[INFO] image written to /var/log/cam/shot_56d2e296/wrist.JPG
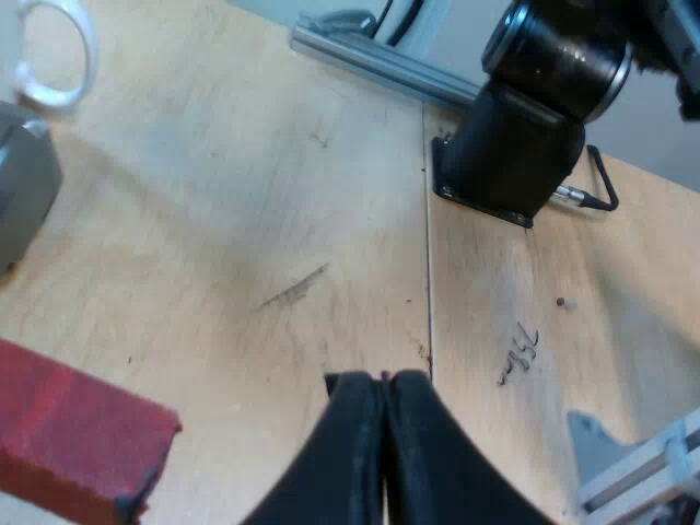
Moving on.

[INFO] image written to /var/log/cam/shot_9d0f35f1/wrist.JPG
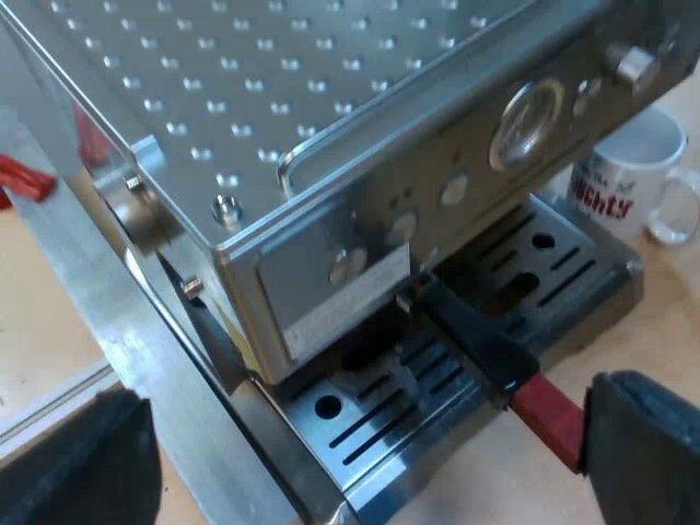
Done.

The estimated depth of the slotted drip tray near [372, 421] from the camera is forty-six centimetres.
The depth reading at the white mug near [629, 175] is fifty-three centimetres.
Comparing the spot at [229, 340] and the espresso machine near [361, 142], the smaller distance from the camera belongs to the espresso machine near [361, 142].
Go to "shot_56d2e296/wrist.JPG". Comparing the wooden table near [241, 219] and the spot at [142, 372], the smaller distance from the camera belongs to the spot at [142, 372].
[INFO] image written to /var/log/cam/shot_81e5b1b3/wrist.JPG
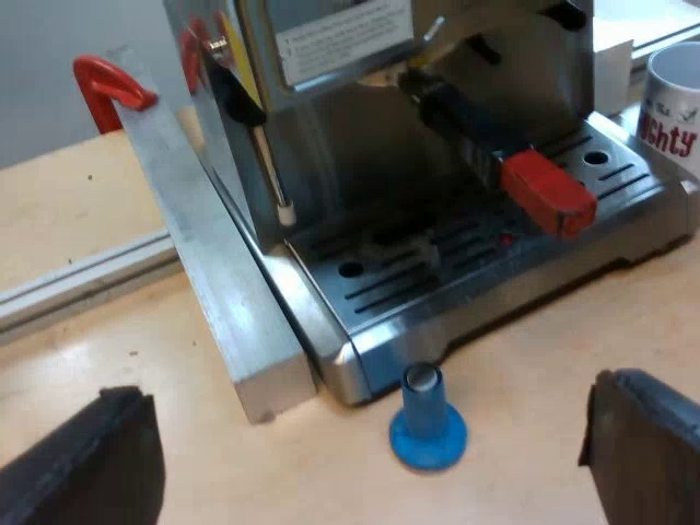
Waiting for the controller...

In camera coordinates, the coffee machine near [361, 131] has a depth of forty-nine centimetres.
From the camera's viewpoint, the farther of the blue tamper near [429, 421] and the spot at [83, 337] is the spot at [83, 337].
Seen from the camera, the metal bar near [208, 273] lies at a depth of fifty-one centimetres.
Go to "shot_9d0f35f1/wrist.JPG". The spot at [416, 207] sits twenty-eight centimetres from the camera.
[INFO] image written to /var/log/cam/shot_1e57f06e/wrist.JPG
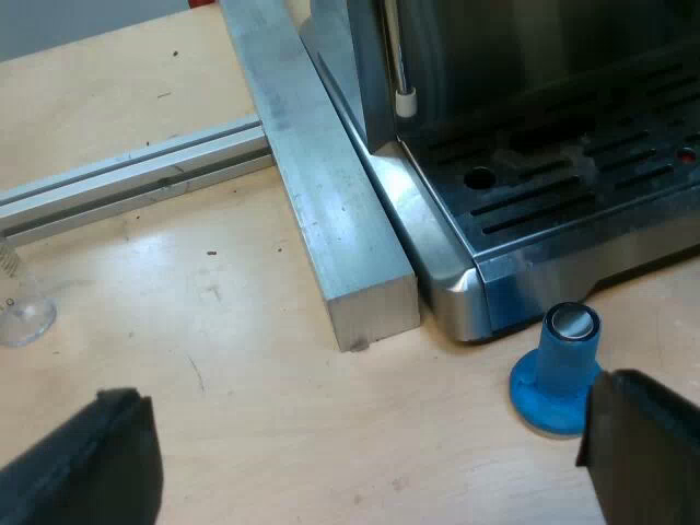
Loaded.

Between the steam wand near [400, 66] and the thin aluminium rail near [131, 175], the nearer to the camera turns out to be the steam wand.
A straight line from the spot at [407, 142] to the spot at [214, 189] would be sixteen centimetres long.
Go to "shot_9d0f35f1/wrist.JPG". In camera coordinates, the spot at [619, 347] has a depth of fifty-four centimetres.
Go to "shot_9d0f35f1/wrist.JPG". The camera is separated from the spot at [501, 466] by forty-nine centimetres.
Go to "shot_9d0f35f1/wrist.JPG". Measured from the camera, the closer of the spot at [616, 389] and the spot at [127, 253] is the spot at [616, 389].
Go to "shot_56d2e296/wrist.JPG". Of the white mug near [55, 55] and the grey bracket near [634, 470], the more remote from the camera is the white mug.
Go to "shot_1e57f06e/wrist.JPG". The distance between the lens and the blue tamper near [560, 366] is thirty-one centimetres.
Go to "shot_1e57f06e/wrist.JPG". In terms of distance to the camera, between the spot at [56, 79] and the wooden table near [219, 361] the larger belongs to the spot at [56, 79].
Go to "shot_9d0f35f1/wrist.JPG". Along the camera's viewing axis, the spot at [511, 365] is thirty-two centimetres out.
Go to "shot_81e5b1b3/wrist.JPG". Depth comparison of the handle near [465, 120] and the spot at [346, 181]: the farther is the spot at [346, 181].
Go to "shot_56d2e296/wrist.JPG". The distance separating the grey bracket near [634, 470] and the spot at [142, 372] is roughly twenty-seven centimetres.
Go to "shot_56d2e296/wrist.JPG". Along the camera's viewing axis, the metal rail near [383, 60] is sixty-two centimetres out.
